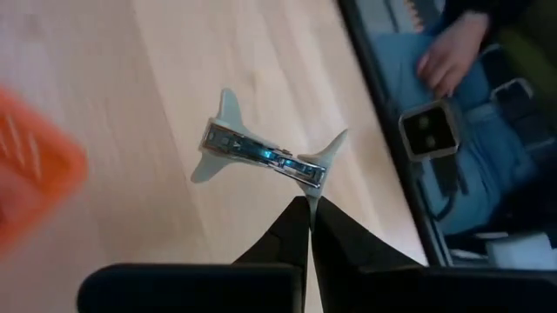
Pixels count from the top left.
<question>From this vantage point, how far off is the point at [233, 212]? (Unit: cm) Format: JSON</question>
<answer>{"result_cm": 17.7}</answer>
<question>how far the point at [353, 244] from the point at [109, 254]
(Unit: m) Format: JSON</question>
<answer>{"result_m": 0.128}</answer>
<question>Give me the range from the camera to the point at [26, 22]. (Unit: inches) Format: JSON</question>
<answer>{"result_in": 5.6}</answer>
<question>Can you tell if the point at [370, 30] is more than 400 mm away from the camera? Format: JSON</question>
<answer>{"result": false}</answer>
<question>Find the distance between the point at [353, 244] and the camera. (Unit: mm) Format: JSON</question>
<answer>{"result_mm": 67}</answer>
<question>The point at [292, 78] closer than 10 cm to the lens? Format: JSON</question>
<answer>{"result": false}</answer>
